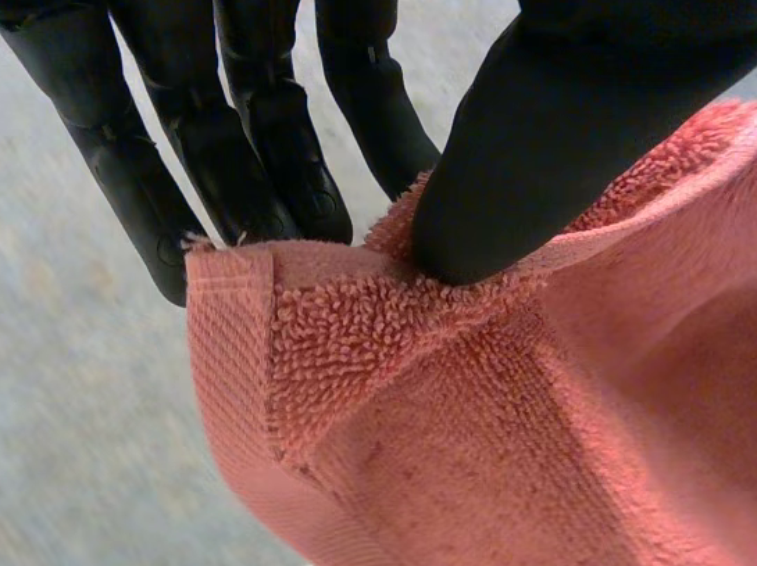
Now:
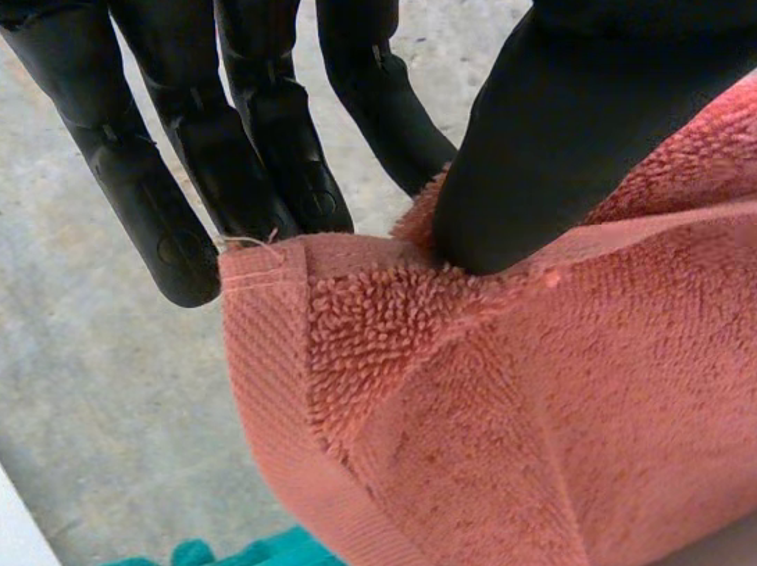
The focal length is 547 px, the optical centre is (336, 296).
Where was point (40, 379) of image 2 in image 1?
out of view
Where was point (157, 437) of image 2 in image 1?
[76, 549]
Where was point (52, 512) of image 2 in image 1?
out of view
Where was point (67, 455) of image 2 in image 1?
out of view
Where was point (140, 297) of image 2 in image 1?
[54, 404]
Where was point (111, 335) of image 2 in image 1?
[23, 446]
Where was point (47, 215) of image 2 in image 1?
out of view
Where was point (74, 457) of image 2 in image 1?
out of view
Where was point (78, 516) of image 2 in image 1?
out of view
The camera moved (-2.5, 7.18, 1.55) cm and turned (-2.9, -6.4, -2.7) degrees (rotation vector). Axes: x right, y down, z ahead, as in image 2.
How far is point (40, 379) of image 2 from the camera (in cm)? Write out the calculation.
Match in image 1: out of view, so can't triangulate
Estimated depth ≈ 58.5 cm
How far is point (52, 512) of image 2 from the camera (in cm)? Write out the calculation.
Match in image 1: out of view, so can't triangulate
Estimated depth ≈ 58.3 cm
